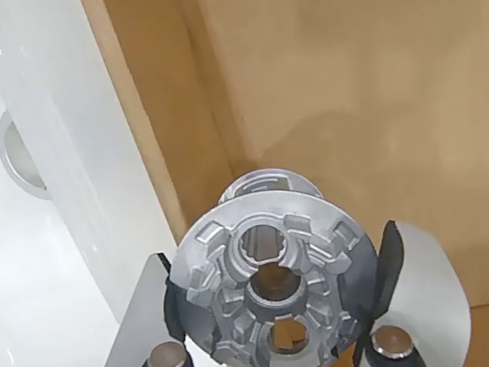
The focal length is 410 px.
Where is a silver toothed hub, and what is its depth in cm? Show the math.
Location: (272, 275)
Edge pixels: (211, 355), (338, 208)
Apparent size = sqrt((338 - 211)^2 + (355 - 208)^2) = 194 px
True size: about 5.1 cm
Distance from the camera = focal length * true size / apparent size = 410 * 5.1 / 194 = 10.8 cm
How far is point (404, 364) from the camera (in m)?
0.08
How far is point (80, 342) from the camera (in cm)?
25.7
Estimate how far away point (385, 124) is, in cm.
17.5
